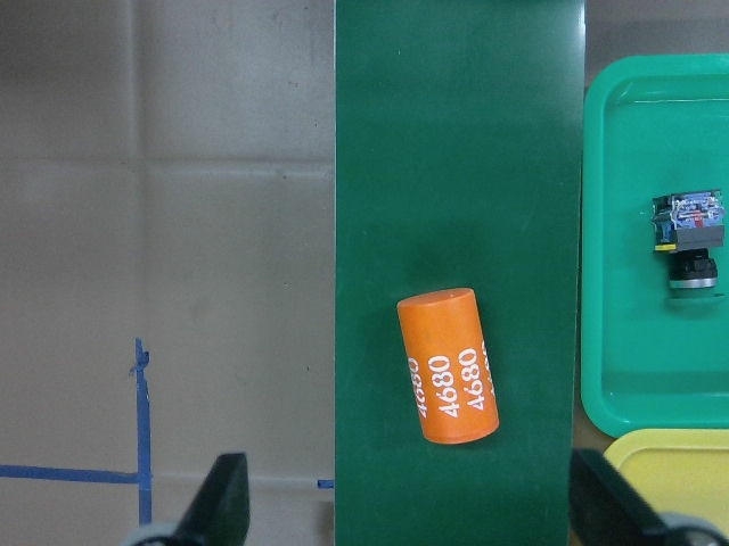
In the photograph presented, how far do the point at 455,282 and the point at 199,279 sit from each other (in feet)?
0.652

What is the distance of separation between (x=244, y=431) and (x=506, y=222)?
0.254 m

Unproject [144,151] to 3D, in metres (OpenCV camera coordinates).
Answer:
(-0.172, -0.089, 0.398)

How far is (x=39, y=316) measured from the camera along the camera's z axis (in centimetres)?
41.1

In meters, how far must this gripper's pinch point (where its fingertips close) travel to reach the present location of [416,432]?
0.176

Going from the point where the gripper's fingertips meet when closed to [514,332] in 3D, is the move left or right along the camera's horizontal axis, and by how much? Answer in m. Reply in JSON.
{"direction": "right", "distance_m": 0.077}

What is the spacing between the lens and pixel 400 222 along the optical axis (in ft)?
1.050

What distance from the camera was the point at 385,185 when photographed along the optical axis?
0.319m

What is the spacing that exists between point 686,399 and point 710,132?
195 millimetres

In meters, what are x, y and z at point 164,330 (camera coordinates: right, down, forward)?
(-0.159, 0.047, 0.406)

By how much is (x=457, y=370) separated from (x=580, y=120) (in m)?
0.165

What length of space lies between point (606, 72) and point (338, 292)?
0.230 meters

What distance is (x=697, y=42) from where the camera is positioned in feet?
1.227

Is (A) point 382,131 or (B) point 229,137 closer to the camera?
(A) point 382,131

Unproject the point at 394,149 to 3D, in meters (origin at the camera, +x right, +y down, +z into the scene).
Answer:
(0.014, -0.072, 0.317)

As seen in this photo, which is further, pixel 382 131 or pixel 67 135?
pixel 67 135

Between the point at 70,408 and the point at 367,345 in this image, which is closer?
the point at 367,345

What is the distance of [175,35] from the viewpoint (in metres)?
0.390

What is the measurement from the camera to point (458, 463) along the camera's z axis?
1.083 feet

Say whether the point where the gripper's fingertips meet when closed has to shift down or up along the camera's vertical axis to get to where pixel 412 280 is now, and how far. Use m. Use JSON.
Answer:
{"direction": "up", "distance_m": 0.053}

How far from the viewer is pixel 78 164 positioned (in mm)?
401

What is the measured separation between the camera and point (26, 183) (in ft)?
1.326

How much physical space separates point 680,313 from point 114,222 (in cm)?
43.0

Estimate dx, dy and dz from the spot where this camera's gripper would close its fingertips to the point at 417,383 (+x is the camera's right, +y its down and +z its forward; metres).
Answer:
(0.016, 0.007, 0.147)

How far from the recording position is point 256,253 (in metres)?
0.398
